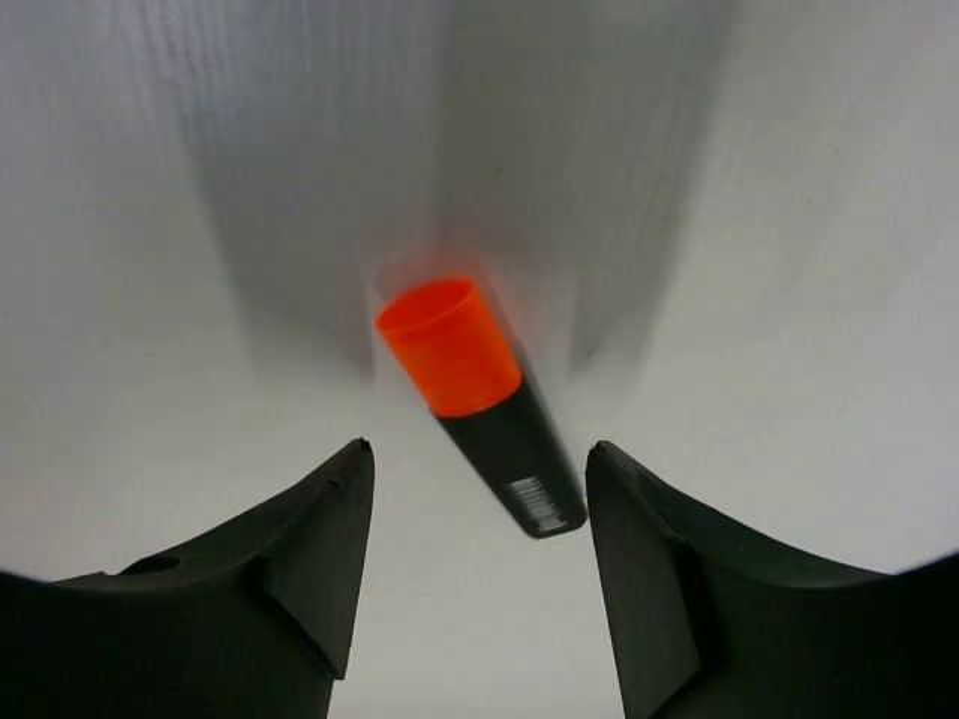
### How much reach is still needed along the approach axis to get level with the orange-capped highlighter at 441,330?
Something like 14 mm.

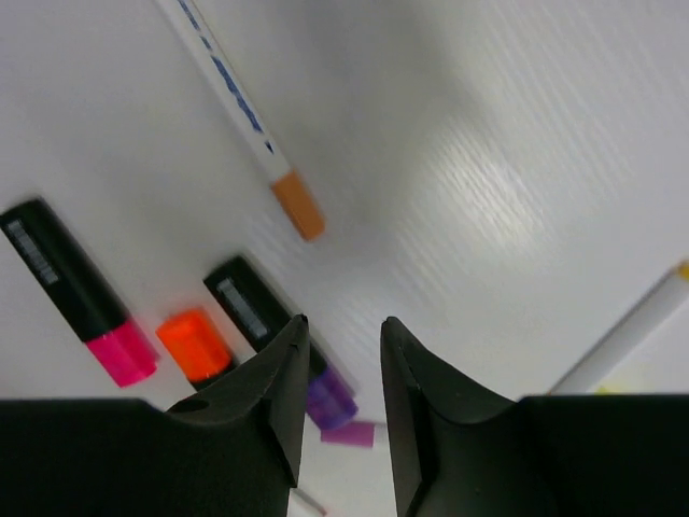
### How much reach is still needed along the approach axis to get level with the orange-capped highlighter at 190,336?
Something like 32 mm.

